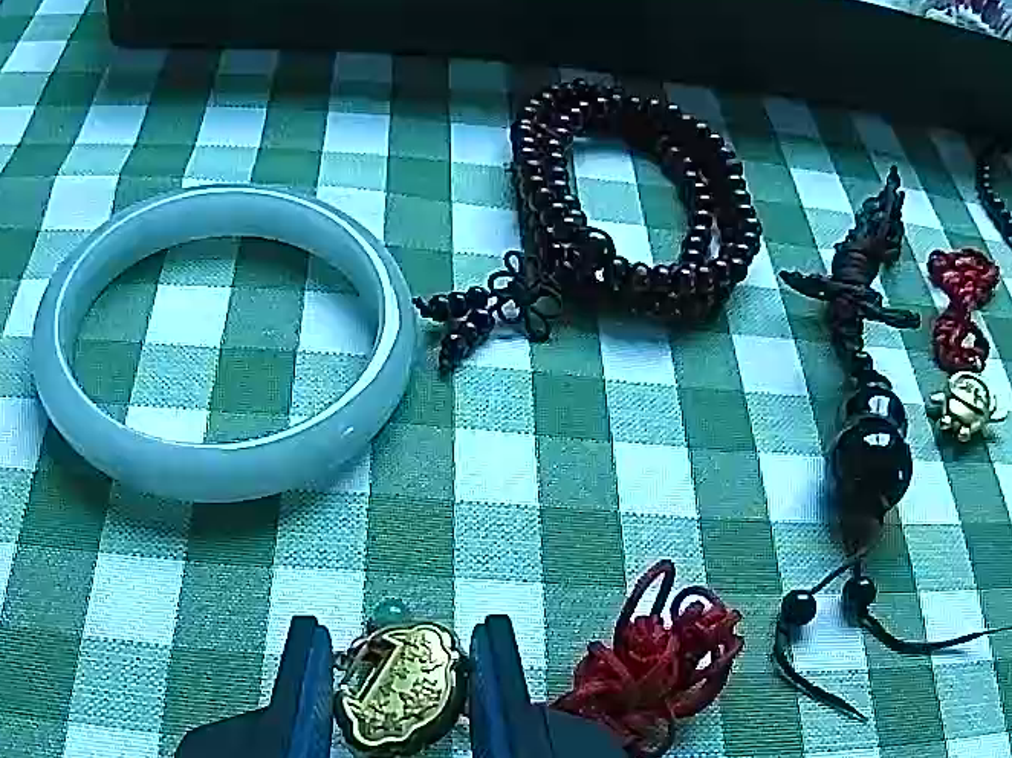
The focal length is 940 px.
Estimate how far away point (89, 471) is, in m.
0.153
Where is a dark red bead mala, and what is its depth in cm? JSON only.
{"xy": [633, 200], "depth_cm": 20.3}
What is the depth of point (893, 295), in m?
0.194
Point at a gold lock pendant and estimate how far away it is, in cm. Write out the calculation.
Location: (398, 693)
Endpoints: (402, 619), (402, 757)
Apparent size = 757 - 619 = 138 px
Real size ≈ 1.9 cm
Distance = focal length * real size / apparent size = 940 * 1.9 / 138 = 12.9 cm
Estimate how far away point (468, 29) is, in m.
0.220
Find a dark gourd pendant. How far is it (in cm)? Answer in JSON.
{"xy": [866, 407], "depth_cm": 16.1}
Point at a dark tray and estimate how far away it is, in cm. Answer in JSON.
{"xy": [555, 17], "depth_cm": 21.5}
